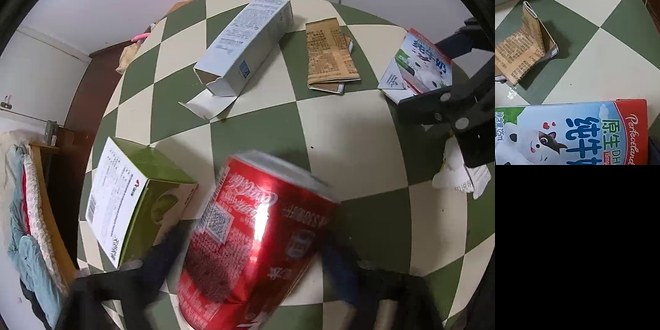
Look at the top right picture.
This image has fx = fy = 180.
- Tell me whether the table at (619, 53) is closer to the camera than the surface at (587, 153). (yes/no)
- no
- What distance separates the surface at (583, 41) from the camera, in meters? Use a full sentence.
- Seen from the camera, the surface at (583, 41) lies at a depth of 0.141 m.
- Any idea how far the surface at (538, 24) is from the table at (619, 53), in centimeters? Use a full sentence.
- The direct distance between the surface at (538, 24) and the table at (619, 53) works out to 6.5 cm.
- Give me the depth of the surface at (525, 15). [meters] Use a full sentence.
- The surface at (525, 15) appears at a camera distance of 0.124 m.
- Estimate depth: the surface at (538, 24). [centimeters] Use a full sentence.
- Looking through the camera, the surface at (538, 24) is about 11.6 cm away.
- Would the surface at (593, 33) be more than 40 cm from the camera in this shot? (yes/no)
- no
